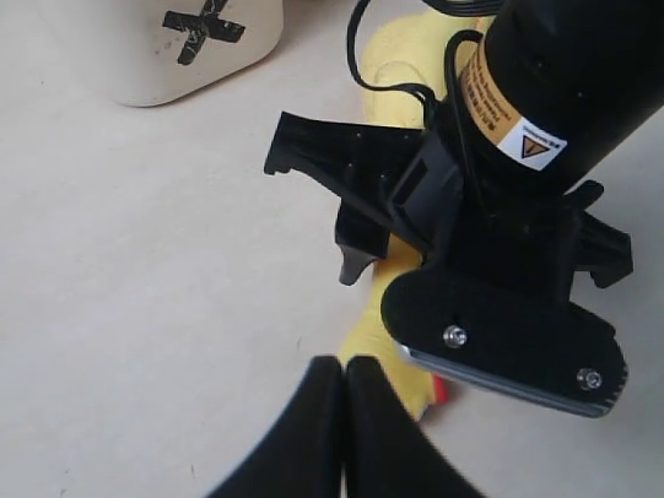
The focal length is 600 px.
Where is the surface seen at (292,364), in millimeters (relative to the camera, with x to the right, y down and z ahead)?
(-21, 64, 333)

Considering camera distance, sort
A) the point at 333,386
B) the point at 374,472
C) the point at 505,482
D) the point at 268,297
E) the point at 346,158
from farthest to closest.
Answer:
the point at 268,297 → the point at 505,482 → the point at 346,158 → the point at 333,386 → the point at 374,472

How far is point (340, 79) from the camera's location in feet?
1.52

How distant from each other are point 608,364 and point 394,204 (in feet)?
0.29

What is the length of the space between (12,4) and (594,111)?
53.4 centimetres

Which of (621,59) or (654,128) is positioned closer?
(621,59)

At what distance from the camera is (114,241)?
38.5cm

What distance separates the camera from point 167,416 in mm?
320

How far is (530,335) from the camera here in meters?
0.17

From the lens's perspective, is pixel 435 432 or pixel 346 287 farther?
pixel 346 287

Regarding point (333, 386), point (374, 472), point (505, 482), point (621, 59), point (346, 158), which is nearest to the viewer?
point (374, 472)

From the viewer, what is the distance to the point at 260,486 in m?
0.07

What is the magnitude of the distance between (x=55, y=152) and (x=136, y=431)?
0.22m

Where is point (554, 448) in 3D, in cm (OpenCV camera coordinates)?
(11.0, 9.9, 30.3)

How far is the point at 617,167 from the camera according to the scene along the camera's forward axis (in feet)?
1.32

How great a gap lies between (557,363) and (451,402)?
157mm

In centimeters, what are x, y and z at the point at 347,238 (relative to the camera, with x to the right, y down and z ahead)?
(0.7, -0.5, 26.7)

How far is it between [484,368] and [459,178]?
63 millimetres

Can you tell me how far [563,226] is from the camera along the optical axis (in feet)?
0.64

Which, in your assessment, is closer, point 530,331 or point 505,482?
point 530,331

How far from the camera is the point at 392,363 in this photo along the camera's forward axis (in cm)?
28.9

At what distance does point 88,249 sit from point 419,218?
0.814 feet

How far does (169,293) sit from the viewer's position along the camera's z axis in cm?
36.1
